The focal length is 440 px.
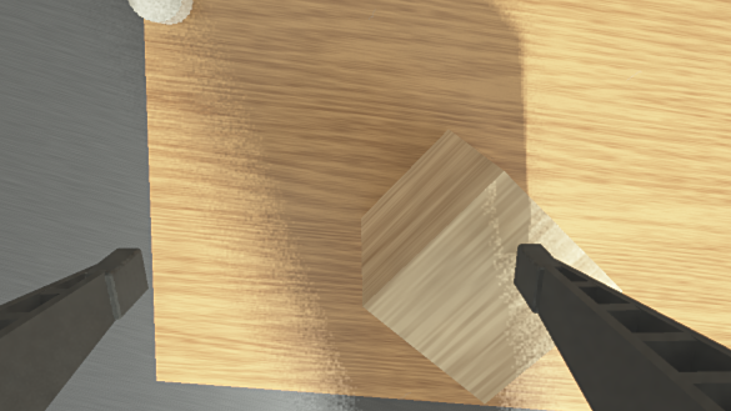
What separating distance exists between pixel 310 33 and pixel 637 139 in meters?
0.16

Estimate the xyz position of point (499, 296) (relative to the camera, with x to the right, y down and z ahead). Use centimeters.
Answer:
(4.4, 3.0, 14.1)

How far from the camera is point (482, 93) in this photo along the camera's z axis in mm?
202

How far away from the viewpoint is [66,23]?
0.19 meters

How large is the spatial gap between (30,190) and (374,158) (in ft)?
0.54

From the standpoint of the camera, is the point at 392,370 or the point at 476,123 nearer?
the point at 476,123

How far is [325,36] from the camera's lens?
193 millimetres

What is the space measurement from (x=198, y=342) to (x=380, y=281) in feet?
0.48

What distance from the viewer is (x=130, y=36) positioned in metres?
0.19

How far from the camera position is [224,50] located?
0.20m

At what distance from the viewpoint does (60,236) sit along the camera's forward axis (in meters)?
0.22

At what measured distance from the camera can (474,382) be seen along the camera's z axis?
152 mm

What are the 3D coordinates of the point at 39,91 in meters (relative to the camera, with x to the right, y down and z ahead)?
(-0.146, -0.051, 0.200)

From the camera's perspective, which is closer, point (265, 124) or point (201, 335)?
point (265, 124)

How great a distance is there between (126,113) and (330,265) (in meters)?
0.12

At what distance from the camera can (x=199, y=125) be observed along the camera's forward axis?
20.5 centimetres

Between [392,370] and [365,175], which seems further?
[392,370]
